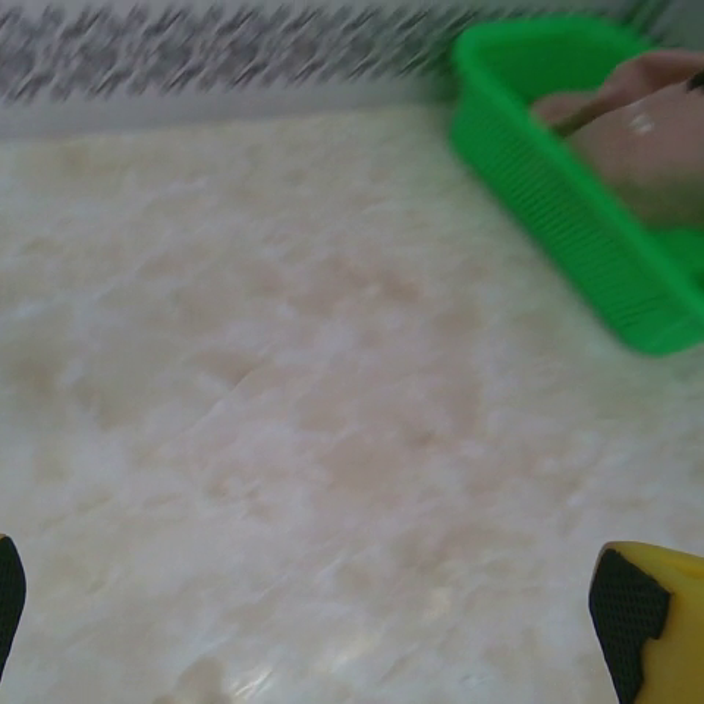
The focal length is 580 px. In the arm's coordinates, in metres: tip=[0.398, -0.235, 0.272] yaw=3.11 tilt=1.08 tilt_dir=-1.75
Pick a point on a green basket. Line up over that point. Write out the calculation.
Green basket: at (671, 289)
Spot straight below the gripper: (172, 691)
Error right in the picture ≈ 0.314 m
Error up in the picture ≈ 0.251 m
Picture right, in the arm's axes = (cos(yaw), sin(yaw)) = (cos(3.11), sin(3.11)) = (-1.000, 0.032)
Picture up, in the arm's axes = (-sin(yaw), cos(yaw)) = (-0.032, -1.000)
Move = error right × picture right + error up × picture up = 0.314 × (-1.000, 0.032) + 0.251 × (-0.032, -1.000) = (-0.322, -0.241) m
Target = tip + move = (0.398, -0.235) + (-0.322, -0.241) = (0.076, -0.476) m
Length of the move = √((-0.322)² + (-0.241)²) = 0.402 m
Lined up before moving (within 0.02 m)? 0.402 ≥ 0.02, so no
